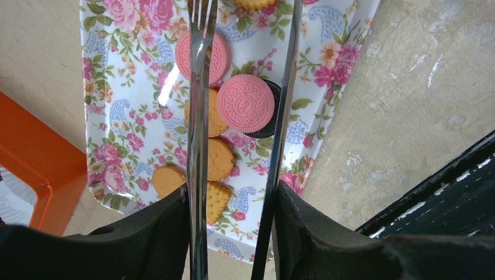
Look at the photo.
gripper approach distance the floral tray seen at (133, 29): 13cm
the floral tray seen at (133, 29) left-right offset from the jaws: 9cm to the left
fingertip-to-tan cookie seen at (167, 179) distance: 13cm
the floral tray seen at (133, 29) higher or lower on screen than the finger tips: higher
